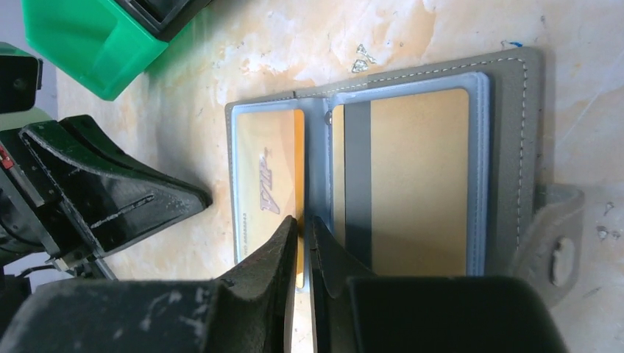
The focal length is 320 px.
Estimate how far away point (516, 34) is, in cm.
9.9
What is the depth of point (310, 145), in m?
0.153
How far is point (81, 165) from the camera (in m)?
0.207
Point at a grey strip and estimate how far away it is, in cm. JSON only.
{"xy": [358, 183], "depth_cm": 13.3}
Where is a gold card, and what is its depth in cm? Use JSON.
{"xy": [416, 140], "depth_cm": 11.7}
